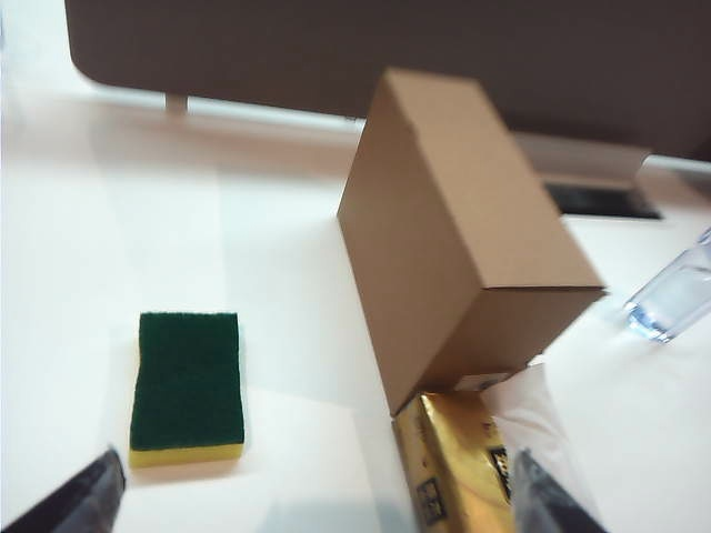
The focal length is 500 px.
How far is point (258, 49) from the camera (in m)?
0.534
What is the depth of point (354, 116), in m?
0.630
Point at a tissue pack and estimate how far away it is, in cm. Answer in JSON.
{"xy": [457, 468], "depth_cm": 33.2}
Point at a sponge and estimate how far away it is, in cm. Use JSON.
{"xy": [187, 386], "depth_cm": 34.6}
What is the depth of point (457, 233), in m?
0.316
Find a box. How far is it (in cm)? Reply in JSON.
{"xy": [461, 233], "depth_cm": 31.4}
